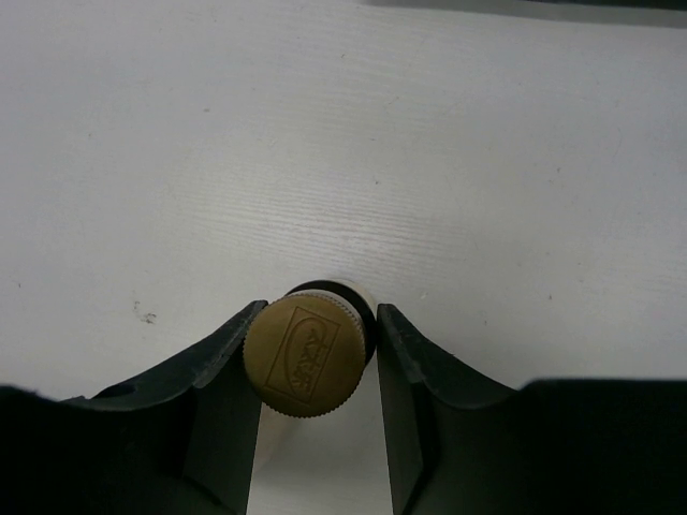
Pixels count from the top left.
the gold screw cap at <304, 346> depth value: 10.0cm
sideways alignment to the gold screw cap at <304, 346>: Left: 0.3cm
